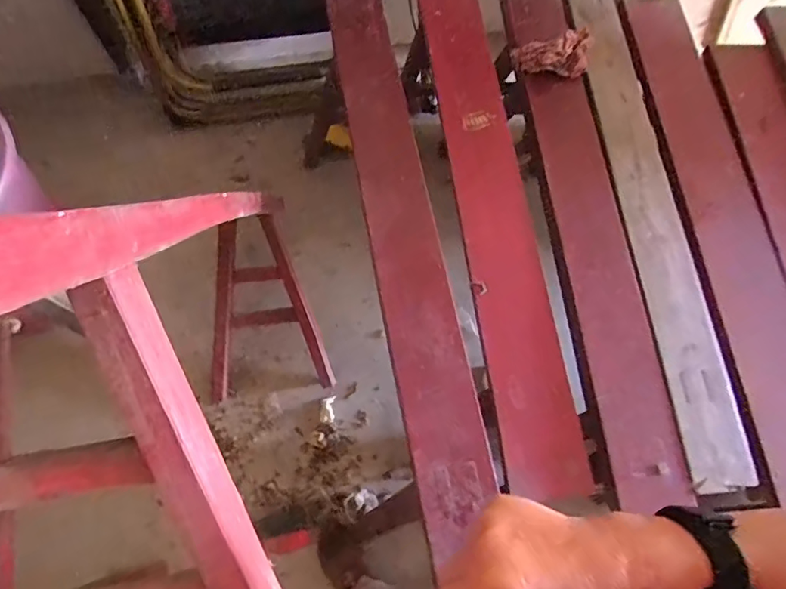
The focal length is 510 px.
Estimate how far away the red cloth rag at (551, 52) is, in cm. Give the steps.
Endpoints: (513, 63), (591, 37)
Real span: about 16.6 cm
Apparent span = sqrt((591 - 513)^2 + (63 - 37)^2) = 82 px
Depth = focal length * real span / apparent span = 510 * 16.6 / 82 = 103.2 cm
